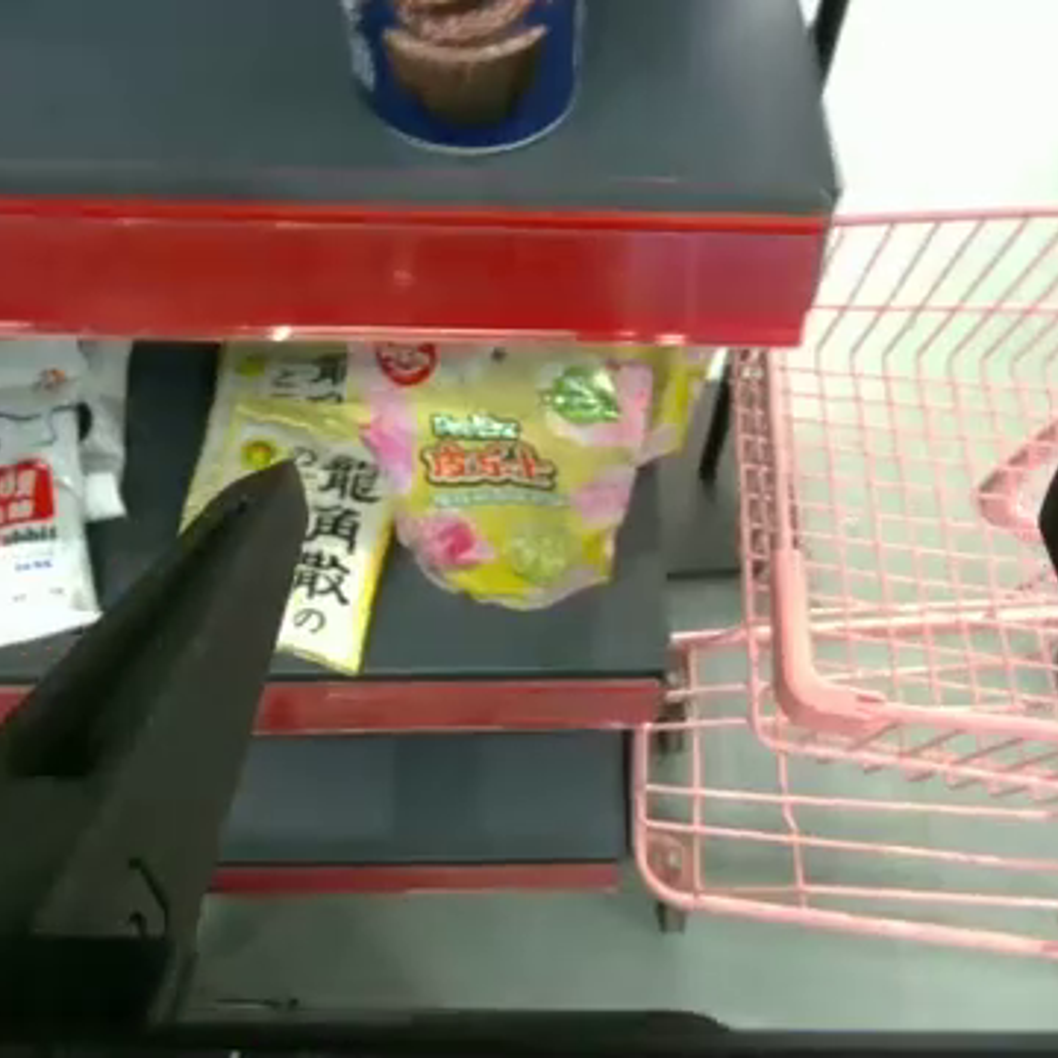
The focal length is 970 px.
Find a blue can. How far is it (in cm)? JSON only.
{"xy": [465, 63], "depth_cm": 24.3}
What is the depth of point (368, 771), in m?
0.976
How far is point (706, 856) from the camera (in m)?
1.045
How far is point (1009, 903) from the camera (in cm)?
104.2
